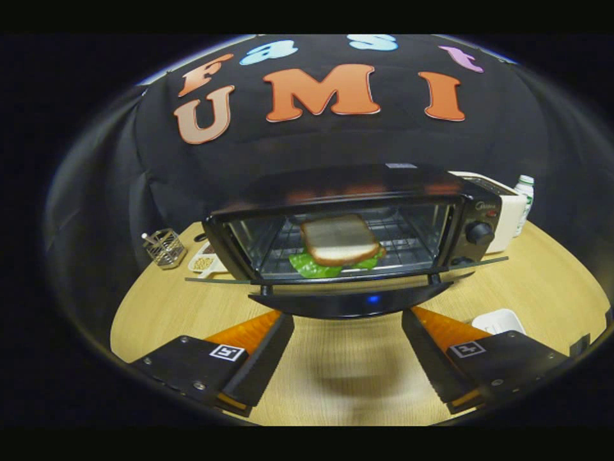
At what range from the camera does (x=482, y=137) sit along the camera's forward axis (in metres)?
0.464

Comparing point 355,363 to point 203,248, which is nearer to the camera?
point 355,363

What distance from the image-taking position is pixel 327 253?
26.0 cm

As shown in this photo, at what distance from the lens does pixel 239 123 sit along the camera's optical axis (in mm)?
603

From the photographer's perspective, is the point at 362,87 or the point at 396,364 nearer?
the point at 396,364

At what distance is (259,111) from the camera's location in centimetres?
57.0

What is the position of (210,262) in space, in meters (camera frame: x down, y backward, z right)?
(0.084, -0.462, -0.236)

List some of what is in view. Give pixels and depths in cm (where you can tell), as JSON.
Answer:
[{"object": "small white dish", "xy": [204, 262], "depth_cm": 47.0}, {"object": "wooden desk", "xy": [547, 282]}, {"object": "small bottle", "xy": [526, 192]}, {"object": "small white tray", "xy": [498, 319], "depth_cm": 15.4}, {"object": "white appliance", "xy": [504, 217], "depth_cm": 24.3}, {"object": "black toaster oven", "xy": [347, 225]}]

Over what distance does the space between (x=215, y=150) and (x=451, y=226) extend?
30.36 inches

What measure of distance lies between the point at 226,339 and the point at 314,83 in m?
0.697

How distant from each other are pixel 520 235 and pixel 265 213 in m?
0.572

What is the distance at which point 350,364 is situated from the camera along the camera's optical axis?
0.676ft

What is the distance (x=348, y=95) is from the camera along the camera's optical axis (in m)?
0.490

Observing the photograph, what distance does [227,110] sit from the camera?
0.574 m

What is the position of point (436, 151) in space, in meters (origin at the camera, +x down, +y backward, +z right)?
(-0.308, -0.544, 0.406)

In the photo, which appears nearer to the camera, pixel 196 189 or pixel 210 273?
pixel 210 273

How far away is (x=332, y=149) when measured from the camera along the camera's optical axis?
2.013 feet

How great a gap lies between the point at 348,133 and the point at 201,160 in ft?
1.811
